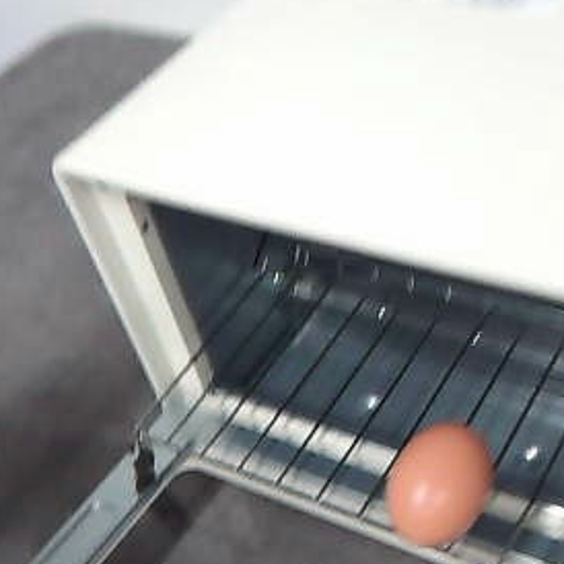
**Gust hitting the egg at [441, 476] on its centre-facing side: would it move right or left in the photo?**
right

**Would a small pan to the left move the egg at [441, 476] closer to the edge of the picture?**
yes

